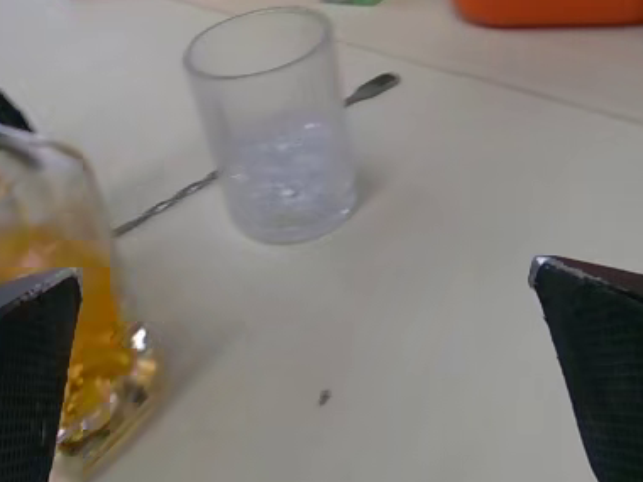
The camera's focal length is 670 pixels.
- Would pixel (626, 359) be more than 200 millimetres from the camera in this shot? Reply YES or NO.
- NO
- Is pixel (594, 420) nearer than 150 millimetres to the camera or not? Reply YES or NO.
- YES
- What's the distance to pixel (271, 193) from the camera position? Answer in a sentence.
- Pixel (271, 193) sits about 313 millimetres away.
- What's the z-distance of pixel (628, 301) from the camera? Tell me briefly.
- Close to 83 millimetres.
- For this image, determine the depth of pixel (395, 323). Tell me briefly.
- Around 284 millimetres.
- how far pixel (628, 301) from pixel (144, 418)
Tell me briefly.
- Somewhere around 218 millimetres.
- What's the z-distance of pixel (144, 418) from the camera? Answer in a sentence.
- Pixel (144, 418) sits about 261 millimetres away.
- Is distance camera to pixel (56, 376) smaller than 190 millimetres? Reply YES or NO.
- YES
